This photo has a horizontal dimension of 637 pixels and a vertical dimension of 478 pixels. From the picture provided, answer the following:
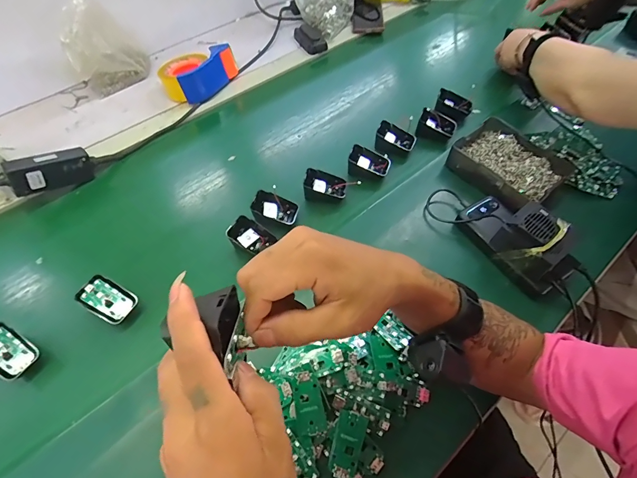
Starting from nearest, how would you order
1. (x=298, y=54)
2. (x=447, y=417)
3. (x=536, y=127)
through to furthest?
1. (x=447, y=417)
2. (x=536, y=127)
3. (x=298, y=54)

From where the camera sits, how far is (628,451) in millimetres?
270

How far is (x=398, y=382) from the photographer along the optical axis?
41.5cm

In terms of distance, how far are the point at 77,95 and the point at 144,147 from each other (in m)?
0.233

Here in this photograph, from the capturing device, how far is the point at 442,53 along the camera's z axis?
2.820ft

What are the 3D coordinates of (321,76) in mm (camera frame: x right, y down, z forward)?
(7, -406, 896)

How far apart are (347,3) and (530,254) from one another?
770 millimetres

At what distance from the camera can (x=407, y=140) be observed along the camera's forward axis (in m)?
0.648

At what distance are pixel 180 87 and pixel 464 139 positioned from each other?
55.0 centimetres

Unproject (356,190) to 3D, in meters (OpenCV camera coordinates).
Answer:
(0.062, -0.081, 0.590)

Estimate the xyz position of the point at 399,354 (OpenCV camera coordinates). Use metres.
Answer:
(0.098, 0.139, 0.430)

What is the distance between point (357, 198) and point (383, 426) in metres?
0.333

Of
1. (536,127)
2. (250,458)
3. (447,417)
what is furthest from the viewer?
(536,127)

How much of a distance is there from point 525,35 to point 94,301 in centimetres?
86.1

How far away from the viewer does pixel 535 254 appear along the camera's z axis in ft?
1.473

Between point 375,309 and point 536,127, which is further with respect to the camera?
point 536,127

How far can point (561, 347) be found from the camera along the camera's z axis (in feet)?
1.118

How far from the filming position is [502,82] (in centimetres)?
80.1

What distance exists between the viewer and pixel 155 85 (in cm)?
78.5

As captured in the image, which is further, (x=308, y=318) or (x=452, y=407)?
(x=452, y=407)

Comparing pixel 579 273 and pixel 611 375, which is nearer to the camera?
pixel 611 375

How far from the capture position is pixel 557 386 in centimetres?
31.5

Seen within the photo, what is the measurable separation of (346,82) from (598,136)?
0.536 m
